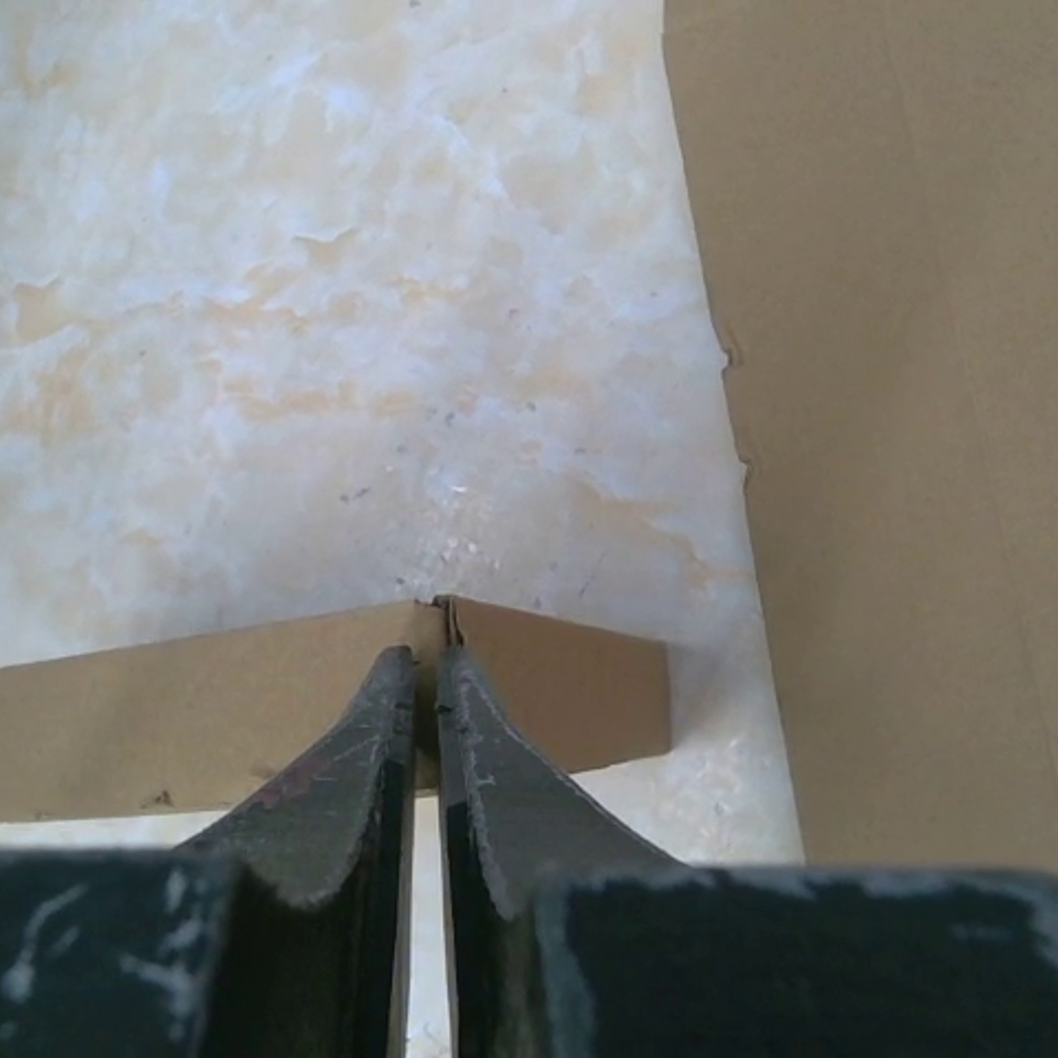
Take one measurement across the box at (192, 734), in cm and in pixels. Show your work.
True size ≈ 3.0 cm
Opposite edges: (182, 641), (200, 807)
Size in pixels = sqrt((200 - 182)^2 + (807 - 641)^2) = 167 px
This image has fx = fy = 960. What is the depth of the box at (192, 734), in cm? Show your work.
Depth = focal length * true size / size in pixels = 960 * 3.0 / 167 = 17.2 cm
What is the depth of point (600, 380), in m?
0.286
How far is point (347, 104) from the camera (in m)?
0.345
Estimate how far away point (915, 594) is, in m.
0.238
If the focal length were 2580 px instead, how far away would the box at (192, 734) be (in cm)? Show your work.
Depth = focal length * true size / size in pixels = 2580 * 3.0 / 167 = 46.3 cm
